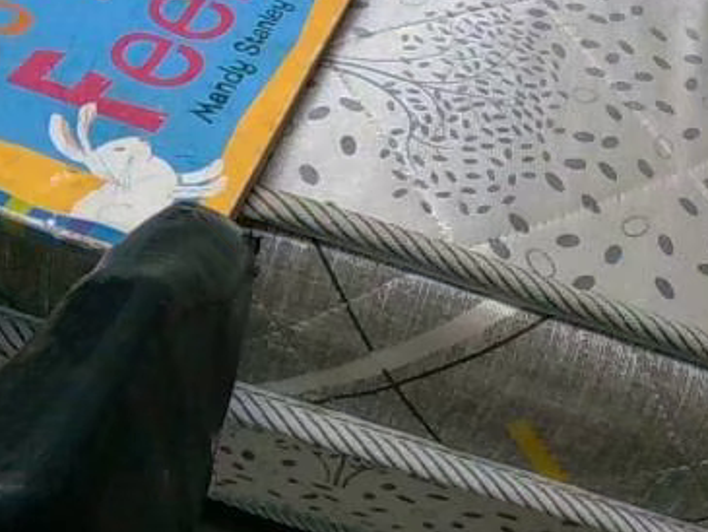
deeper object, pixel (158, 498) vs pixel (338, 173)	pixel (338, 173)
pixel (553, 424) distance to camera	24.8 cm
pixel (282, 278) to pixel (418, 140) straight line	6.6 cm
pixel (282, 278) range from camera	24.3 cm
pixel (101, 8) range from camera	25.8 cm
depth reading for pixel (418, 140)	26.4 cm
